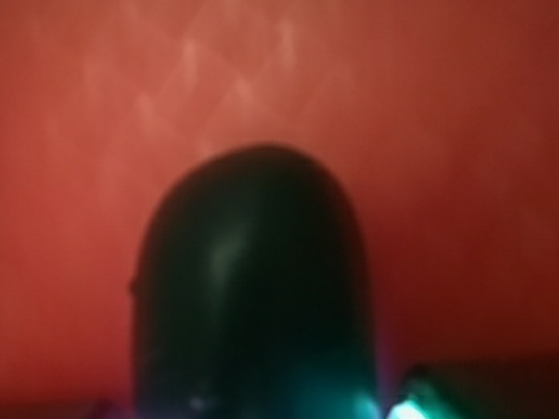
From the viewpoint of this photo, pixel column 477, row 92 is 8.4 cm away.
Pixel column 376, row 265 lies at roughly 8.3 cm from the camera.
The distance from the camera to pixel column 339, row 87 is 8.4 cm.
In camera coordinates, pixel column 37, row 175 has a depth of 8.2 cm.
The distance from the camera to pixel column 214, row 116 is 8.3 cm.
